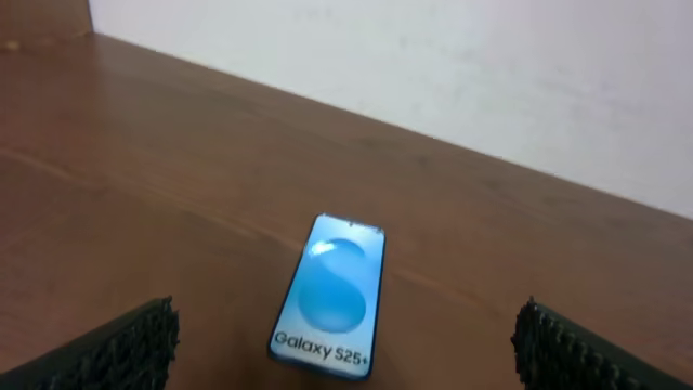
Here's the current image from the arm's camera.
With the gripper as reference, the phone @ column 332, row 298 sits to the left.
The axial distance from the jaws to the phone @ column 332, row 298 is 14.9 cm.
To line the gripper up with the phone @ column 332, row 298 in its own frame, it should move 1.3 cm to the left and 12.9 cm down.
